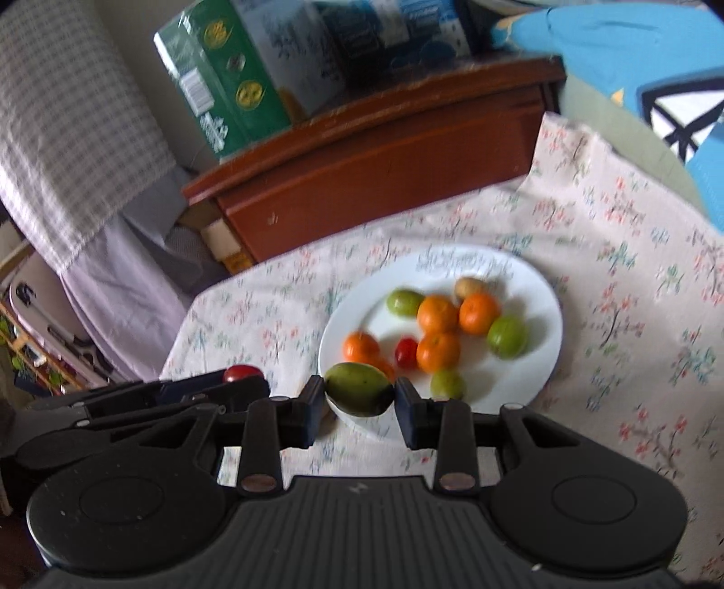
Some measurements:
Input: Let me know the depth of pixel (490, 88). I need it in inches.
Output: approximately 11.0 in
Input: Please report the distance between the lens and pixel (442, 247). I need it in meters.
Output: approximately 0.330 m
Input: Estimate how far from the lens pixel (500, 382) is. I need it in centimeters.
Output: approximately 21.3 cm
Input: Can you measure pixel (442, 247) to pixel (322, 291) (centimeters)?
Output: approximately 14.2 cm
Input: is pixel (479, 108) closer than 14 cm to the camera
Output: no
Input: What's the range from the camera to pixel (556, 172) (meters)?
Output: approximately 0.306 m
